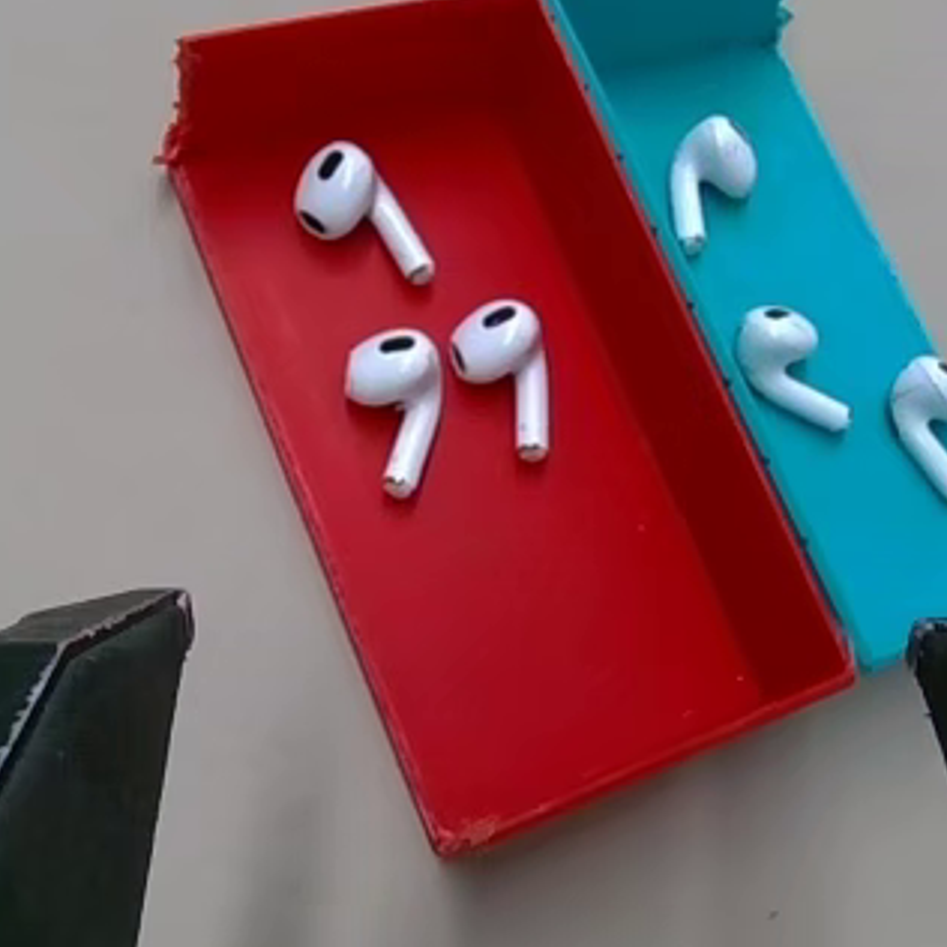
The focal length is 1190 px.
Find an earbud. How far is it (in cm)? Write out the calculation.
Location: (777, 337)
Opposite edges: (761, 306), (807, 420)
Apparent size = sqrt((807 - 761)^2 + (420 - 306)^2) = 123 px
Real size: about 2.5 cm
Distance = focal length * real size / apparent size = 1190 * 2.5 / 123 = 24.2 cm
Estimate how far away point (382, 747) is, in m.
0.21
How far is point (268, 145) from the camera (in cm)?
23.4
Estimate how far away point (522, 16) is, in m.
0.23
